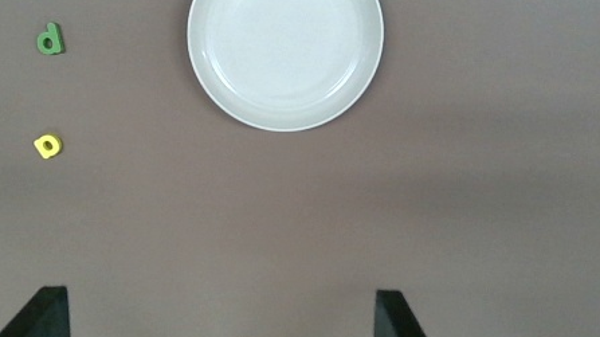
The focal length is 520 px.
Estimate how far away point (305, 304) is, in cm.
62.9
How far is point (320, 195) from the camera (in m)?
0.593
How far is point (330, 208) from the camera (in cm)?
59.6
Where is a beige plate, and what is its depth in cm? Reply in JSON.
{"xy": [286, 32], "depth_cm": 54.3}
